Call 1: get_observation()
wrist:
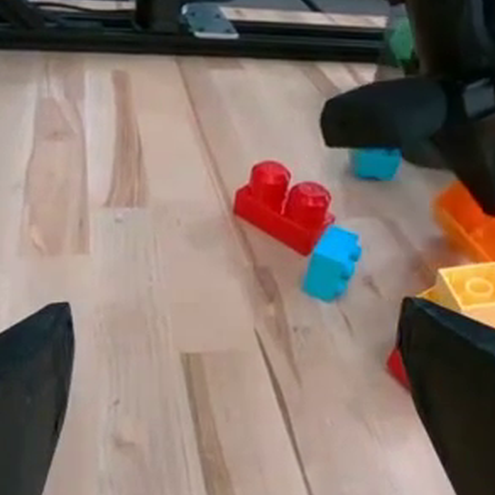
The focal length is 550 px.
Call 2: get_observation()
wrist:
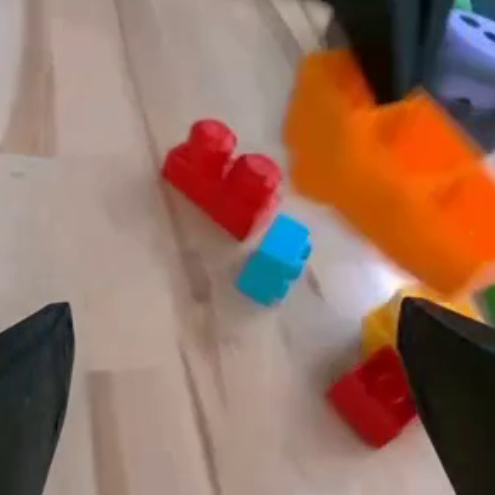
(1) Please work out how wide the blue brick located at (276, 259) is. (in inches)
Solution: Close to 1.1 inches.
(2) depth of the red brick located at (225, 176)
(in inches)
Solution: The red brick located at (225, 176) sits about 12.0 inches away.
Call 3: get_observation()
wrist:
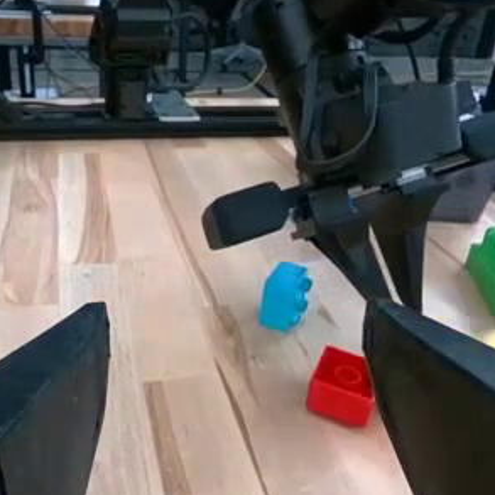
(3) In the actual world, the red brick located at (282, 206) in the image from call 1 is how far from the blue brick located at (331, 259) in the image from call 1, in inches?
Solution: That's roughly 2.7 inches.
